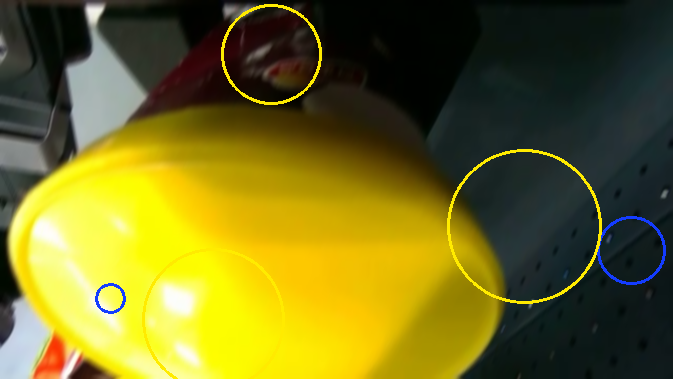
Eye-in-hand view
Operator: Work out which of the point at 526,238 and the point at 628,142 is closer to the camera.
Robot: I'd say the point at 628,142.
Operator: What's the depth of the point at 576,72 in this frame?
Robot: It's 22.9 centimeters away.
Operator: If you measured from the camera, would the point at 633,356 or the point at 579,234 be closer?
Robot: The point at 633,356 is nearer.
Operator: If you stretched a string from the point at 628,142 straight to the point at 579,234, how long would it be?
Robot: Estimated: 8.5 centimeters.
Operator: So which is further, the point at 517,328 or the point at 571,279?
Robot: My answer is the point at 517,328.
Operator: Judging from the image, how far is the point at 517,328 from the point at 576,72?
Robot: 24.9 centimeters or so.
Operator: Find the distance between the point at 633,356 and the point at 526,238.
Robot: About 11.5 centimeters, straight-line.
